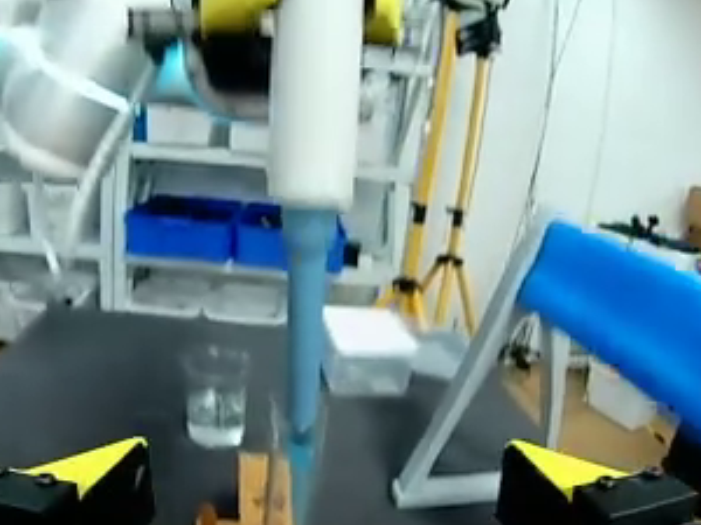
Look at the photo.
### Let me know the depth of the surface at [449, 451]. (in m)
0.50m

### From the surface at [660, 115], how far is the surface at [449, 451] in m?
3.04m

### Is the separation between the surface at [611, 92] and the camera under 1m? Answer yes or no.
no

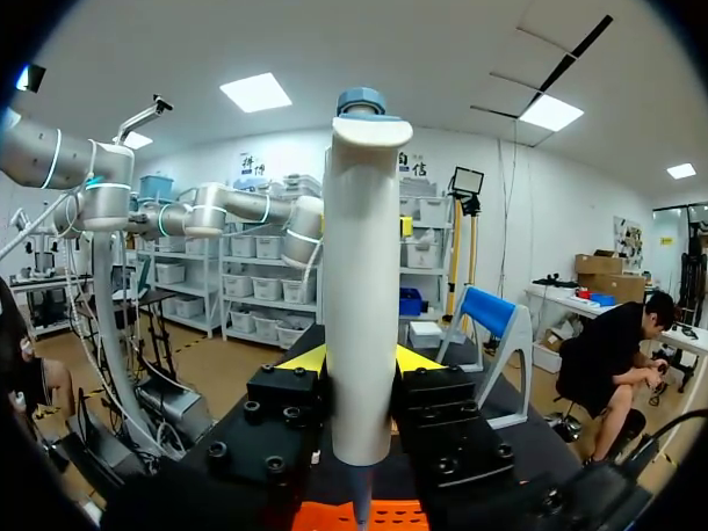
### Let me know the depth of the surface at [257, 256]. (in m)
2.43m

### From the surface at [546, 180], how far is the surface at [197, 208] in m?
3.67m

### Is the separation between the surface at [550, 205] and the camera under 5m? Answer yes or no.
yes

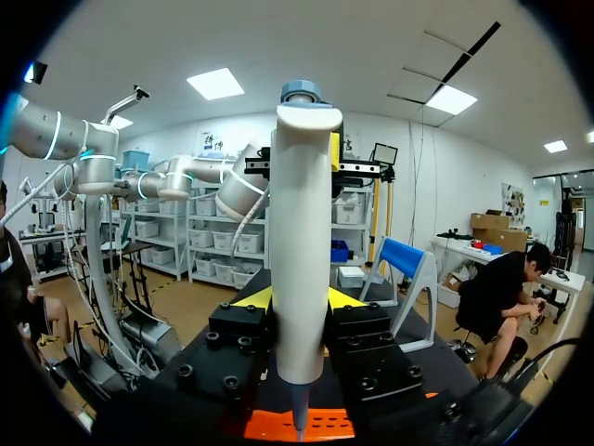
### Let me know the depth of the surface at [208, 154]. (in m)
2.81m

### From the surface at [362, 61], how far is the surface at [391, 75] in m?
0.40m

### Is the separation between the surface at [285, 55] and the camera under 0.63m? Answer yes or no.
no

